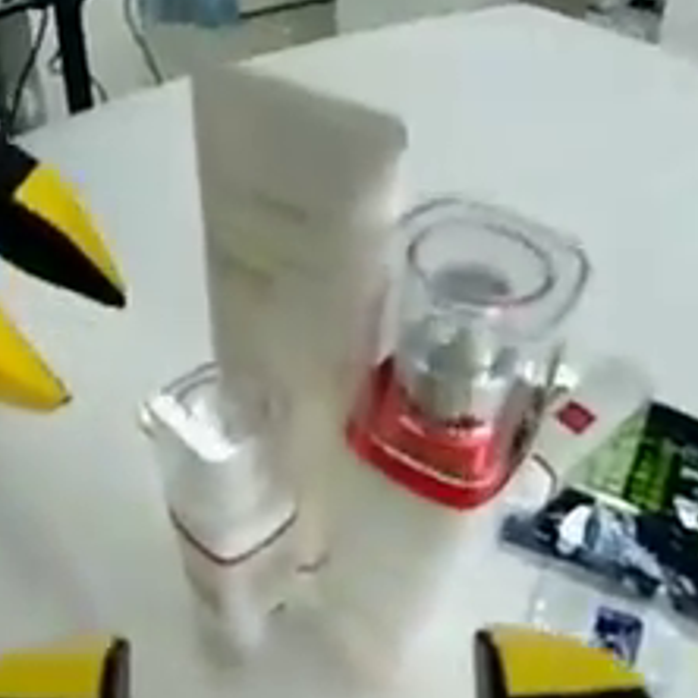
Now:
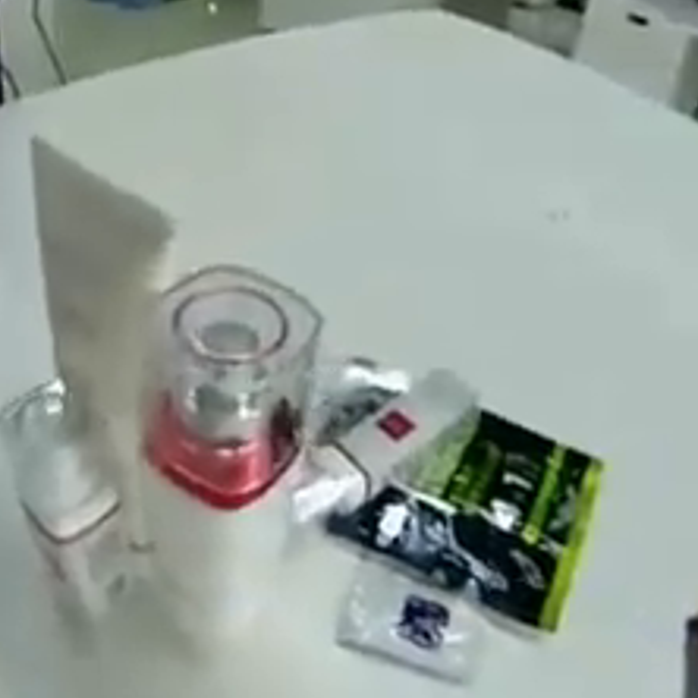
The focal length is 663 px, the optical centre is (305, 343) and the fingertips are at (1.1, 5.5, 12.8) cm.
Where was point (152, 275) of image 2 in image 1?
[372, 204]
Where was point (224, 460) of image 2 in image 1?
[457, 442]
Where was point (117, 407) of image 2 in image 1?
[308, 387]
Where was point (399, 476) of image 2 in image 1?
[577, 475]
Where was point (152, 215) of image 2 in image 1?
[376, 124]
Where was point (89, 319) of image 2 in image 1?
[275, 274]
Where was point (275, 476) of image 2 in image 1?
[518, 460]
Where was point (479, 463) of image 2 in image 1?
[655, 459]
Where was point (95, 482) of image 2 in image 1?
[269, 487]
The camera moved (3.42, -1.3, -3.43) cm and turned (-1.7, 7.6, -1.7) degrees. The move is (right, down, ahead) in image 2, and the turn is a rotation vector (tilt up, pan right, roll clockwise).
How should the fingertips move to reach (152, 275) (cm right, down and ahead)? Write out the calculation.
Match in image 1: (372, 204)
Lens distortion: small
With the camera's turn undone = (372, 204) rotated by (1.7, -7.6, 1.7) degrees = (288, 185)
Disparity in x = 288 - 152 = 136 px
Pixels from centre = 288 - 305 = -17 px
Depth = (focal length · move right - pixels from centre · move ahead) / disparity = (663 · 3.42 - (-17) · (-3.43)) / 136 = (2267.46 - 58.31) / 136 = 2209.15 / 136 = 16.2 cm
Right of the camera = (x - centre x) · depth / focal length = (152 - 305) · 16.2 / 663 = -3.7 cm
Down from the camera = (y - centre y) · depth / focal length = (275 - 343) · 16.2 / 663 = -1.7 cm
From the fingertips = (right, down, depth) - fingertips = (-3.7, -1.7, 16.2) - (1.1, 5.5, 12.8) = (-4.8, -7.2, 3.4) cm
Between the fingers? no
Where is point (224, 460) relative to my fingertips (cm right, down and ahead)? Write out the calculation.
Match in image 1: (457, 442)
Lens distortion: small
With the camera's turn undone = (457, 442) rotated by (1.7, -7.6, 1.7) degrees = (364, 423)
Disparity in x = 364 - 224 = 140 px
Pixels from centre = 364 - 305 = 59 px
Depth = (focal length · move right - pixels from centre · move ahead) / disparity = (663 · 3.42 - 59 · (-3.43)) / 140 = (2267.46 - (-202.37)) / 140 = 2469.83 / 140 = 17.6 cm
Right of the camera = (x - centre x) · depth / focal length = (224 - 305) · 17.6 / 663 = -2.2 cm
Down from the camera = (y - centre y) · depth / focal length = (460 - 343) · 17.6 / 663 = 3.1 cm
From the fingertips = (right, down, depth) - fingertips = (-2.2, 3.1, 17.6) - (1.1, 5.5, 12.8) = (-3.3, -2.4, 4.8) cm
Between the fingers? no
